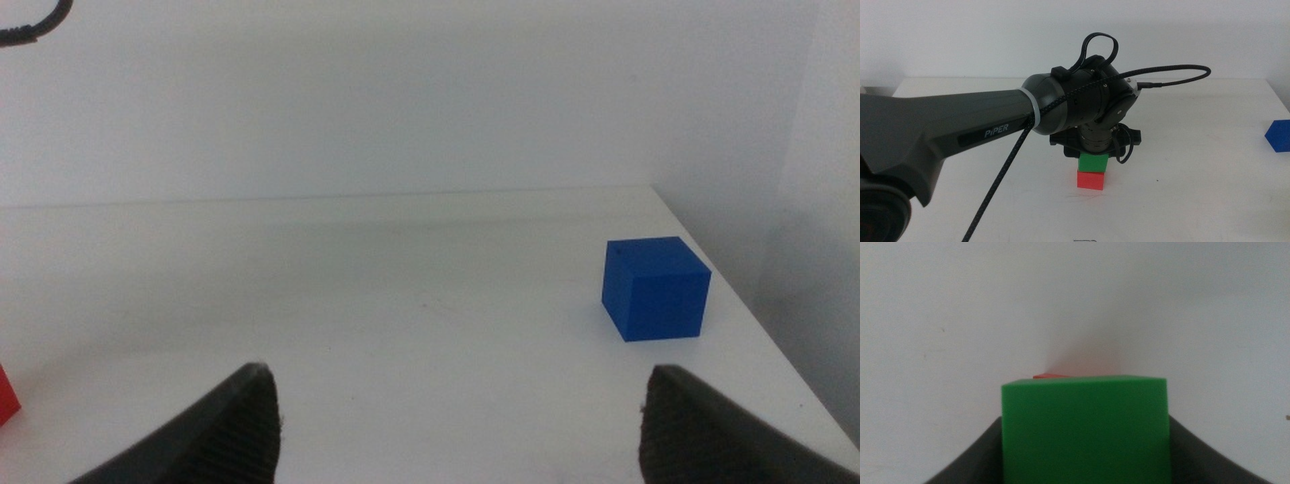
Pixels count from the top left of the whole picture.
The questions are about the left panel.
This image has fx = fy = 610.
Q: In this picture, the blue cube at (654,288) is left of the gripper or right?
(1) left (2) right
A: (2) right
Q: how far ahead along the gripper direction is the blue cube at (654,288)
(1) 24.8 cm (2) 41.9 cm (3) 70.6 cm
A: (1) 24.8 cm
